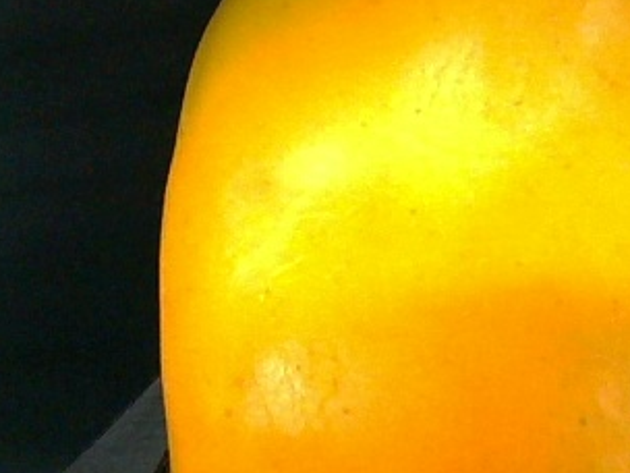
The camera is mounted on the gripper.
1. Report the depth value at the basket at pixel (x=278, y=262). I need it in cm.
This photo doesn't show any basket.
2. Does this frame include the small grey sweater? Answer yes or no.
No
3. Find a mango. Give the pixel, then the depth in cm.
(x=477, y=243), 6.3 cm
